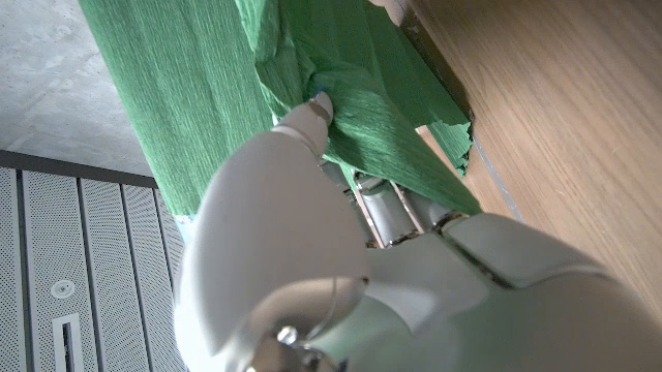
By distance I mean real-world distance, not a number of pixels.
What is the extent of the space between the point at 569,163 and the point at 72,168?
183.6cm

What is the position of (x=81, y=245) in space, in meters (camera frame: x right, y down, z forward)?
(-1.185, 0.239, 1.114)

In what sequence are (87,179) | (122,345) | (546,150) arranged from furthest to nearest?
1. (87,179)
2. (122,345)
3. (546,150)

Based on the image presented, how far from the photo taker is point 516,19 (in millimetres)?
190

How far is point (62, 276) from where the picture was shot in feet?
3.325

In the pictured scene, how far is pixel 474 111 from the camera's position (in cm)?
31.3

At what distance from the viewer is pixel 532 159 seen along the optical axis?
24.3 cm

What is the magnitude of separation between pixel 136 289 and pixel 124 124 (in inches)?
31.53

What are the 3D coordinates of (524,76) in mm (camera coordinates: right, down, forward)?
(180, -95, 208)

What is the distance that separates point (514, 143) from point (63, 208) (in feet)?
5.617

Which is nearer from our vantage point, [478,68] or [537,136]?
[537,136]

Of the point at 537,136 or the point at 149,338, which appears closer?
the point at 537,136

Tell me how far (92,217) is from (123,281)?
13.64 inches

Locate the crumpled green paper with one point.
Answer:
[207, 93]

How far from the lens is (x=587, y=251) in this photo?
22.2 cm

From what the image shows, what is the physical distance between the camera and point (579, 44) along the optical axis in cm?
15.3

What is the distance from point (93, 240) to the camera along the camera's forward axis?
3.821 feet

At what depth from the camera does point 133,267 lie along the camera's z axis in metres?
1.279
